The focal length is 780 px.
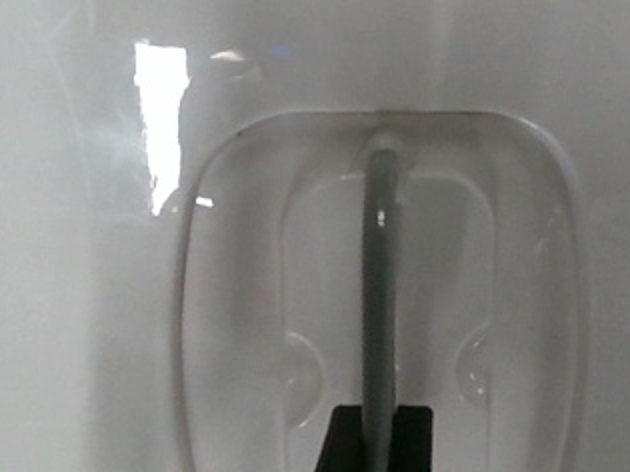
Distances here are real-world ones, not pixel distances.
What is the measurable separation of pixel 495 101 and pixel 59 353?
120 mm

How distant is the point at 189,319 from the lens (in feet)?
0.65

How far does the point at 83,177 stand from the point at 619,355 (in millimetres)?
138

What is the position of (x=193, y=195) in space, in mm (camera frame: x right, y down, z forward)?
(-28, -10, 192)

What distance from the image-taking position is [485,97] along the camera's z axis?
0.18m

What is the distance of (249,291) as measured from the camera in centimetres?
19.8

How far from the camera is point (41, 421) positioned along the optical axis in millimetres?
198

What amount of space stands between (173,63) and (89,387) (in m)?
0.08

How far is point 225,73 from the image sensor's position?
18.5 centimetres

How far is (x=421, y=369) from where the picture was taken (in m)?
0.20

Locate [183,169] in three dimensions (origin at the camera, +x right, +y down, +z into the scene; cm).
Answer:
(-3.1, -1.6, 19.0)

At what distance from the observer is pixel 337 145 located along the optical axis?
0.620 ft

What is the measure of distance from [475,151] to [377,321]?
0.05m

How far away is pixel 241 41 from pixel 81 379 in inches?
3.51

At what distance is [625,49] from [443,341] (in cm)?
8.6

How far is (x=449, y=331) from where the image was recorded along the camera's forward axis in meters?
0.20

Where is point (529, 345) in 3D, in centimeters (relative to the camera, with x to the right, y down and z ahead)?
(5.5, 2.8, 19.7)

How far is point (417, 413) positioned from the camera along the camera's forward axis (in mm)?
159
